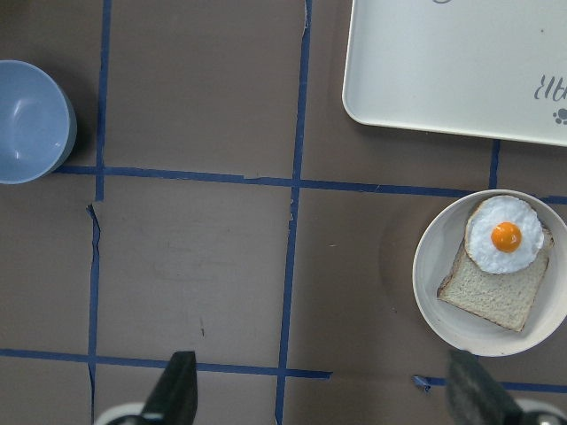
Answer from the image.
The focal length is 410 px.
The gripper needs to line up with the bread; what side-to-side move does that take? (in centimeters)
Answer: 24.5 cm right.
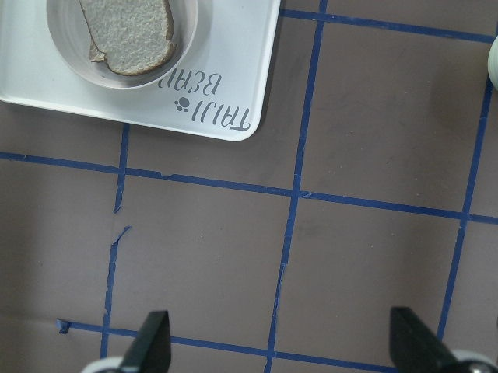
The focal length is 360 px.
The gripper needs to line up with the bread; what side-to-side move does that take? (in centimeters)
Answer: 16.6 cm left.
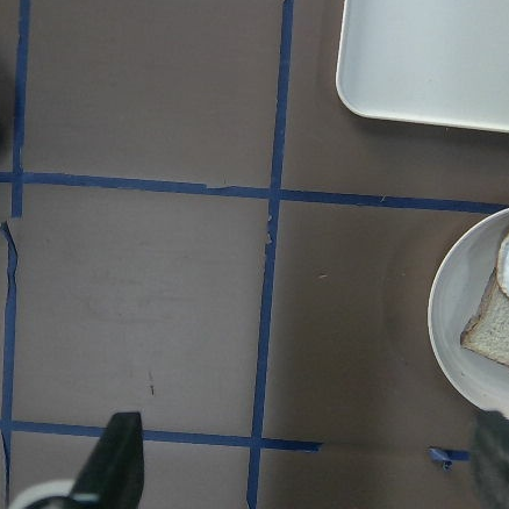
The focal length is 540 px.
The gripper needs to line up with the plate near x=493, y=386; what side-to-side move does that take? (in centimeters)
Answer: 20.5 cm right.
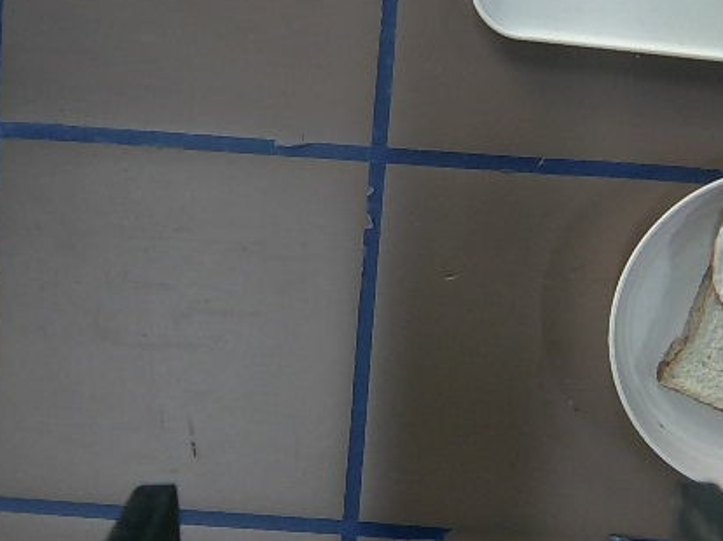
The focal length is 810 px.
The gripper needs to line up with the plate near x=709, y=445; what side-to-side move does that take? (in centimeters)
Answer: 20.7 cm right.
